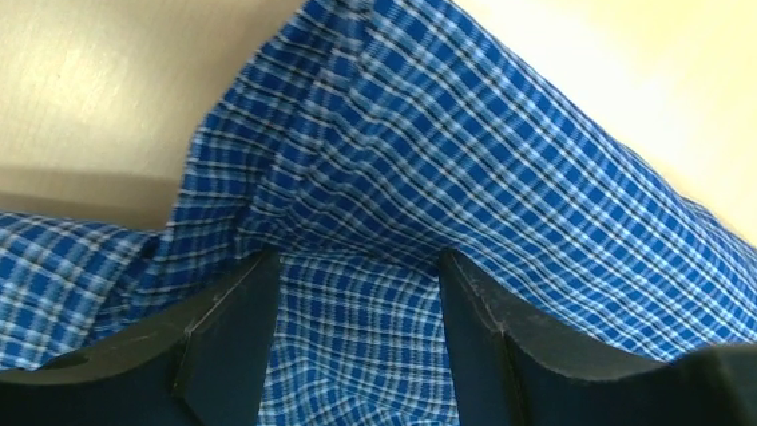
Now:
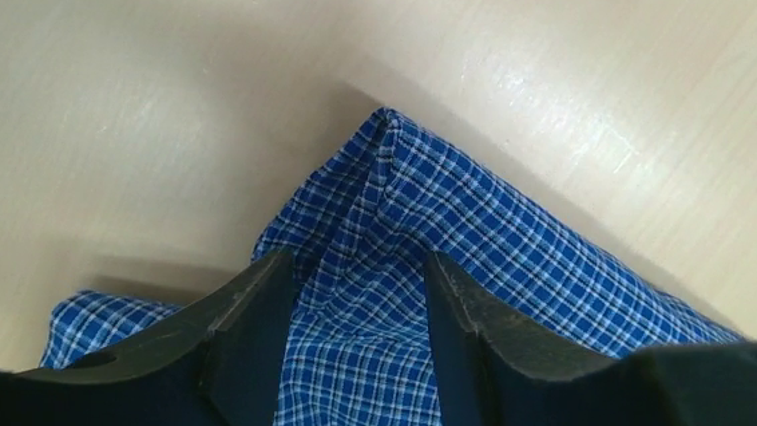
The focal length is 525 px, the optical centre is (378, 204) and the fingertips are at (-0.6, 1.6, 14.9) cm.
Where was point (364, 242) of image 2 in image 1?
[333, 132]
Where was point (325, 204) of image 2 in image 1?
[282, 86]
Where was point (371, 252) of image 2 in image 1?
[341, 145]
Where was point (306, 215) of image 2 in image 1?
[257, 100]
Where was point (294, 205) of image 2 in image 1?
[241, 87]
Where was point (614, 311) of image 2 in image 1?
[635, 220]
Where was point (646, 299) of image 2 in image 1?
[672, 206]
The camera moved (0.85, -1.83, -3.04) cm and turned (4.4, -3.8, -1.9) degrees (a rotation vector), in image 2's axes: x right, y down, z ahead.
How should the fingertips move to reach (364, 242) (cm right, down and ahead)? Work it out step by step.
Same point in image 1: (333, 132)
Lens distortion: small
Without the rotation = (333, 132) rotated by (-4.4, 3.8, 1.9) degrees = (370, 172)
Parallax in y = 172 − 242 = -70 px
Pixels from centre = 172 − 204 = -32 px
Depth = (focal length × move down − pixels from centre × move ahead) ÷ parallax = (525 × (-1.83) − (-32) × (-3.04)) ÷ (-70) = (-960.75 − 97.28) ÷ (-70) = -1058.03 ÷ (-70) = 15.1 cm
Right of the camera = (x − centre x) × depth ÷ focal length = (364 − 378) × 15.1 ÷ 525 = -0.4 cm
Down from the camera = (y − centre y) × depth ÷ focal length = (242 − 204) × 15.1 ÷ 525 = 1.1 cm
From the fingertips = (right, down, depth) − fingertips = (-0.4, 1.1, 15.1) − (-0.6, 1.6, 14.9) = (0.2, -0.5, 0.2) cm
Would the fingertips close on that exact spot? maybe
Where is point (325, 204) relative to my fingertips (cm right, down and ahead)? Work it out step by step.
Same point in image 1: (282, 86)
Lens distortion: small
Without the rotation = (282, 86) rotated by (-4.4, 3.8, 1.9) degrees = (322, 126)
Parallax in y = 126 − 204 = -78 px
Pixels from centre = 126 − 204 = -78 px
Depth = (focal length × move down − pixels from centre × move ahead) ÷ parallax = (525 × (-1.83) − (-78) × (-3.04)) ÷ (-78) = (-960.75 − 237.12) ÷ (-78) = -1197.87 ÷ (-78) = 15.4 cm
Right of the camera = (x − centre x) × depth ÷ focal length = (325 − 378) × 15.4 ÷ 525 = -1.6 cm
Down from the camera = (y − centre y) × depth ÷ focal length = (204 − 204) × 15.4 ÷ 525 = 0.0 cm
From the fingertips = (right, down, depth) − fingertips = (-1.6, 0.0, 15.4) − (-0.6, 1.6, 14.9) = (-1.0, -1.6, 0.5) cm
Would the fingertips close on that exact spot? no
